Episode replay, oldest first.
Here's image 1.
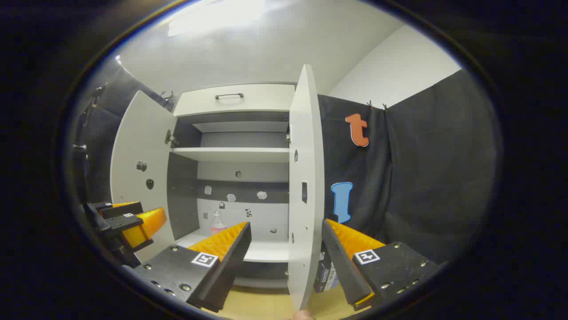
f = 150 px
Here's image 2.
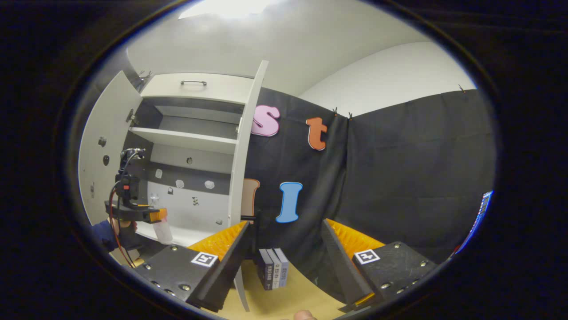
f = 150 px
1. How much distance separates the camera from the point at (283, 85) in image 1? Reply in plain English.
50.5 cm from the camera.
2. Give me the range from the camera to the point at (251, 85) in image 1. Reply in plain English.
Depth: 49.0 cm.
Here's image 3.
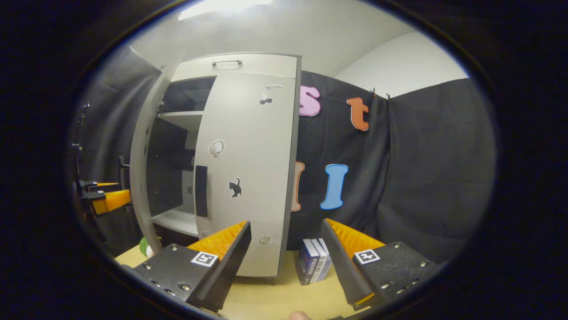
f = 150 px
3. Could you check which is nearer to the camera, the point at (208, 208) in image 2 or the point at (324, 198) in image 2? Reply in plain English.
It looks like the point at (208, 208) in image 2 is nearer.
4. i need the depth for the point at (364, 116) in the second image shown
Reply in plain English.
About 91.0 cm from the camera.
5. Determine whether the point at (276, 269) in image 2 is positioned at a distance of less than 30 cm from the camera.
no
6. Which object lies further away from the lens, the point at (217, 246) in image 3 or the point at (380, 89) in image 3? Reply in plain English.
Farther: the point at (380, 89) in image 3
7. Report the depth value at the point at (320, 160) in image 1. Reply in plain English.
Roughly 20.5 cm.
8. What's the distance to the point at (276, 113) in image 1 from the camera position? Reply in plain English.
Somewhere near 49.4 cm.
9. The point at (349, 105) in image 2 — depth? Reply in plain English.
I'd estimate 114.6 cm.
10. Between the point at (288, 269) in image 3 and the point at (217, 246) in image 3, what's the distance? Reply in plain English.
I get 77.1 cm.
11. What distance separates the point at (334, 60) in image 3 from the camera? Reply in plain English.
It's about 130.7 cm away.
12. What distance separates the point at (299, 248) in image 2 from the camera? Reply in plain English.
It's roughly 85.1 cm from the lens.
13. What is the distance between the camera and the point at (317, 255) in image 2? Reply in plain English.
Approximately 89.4 cm.
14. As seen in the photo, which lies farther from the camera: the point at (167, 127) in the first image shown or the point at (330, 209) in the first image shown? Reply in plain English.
The point at (330, 209) in the first image shown, I'd say.
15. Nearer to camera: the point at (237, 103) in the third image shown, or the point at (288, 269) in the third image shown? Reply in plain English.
the point at (237, 103) in the third image shown
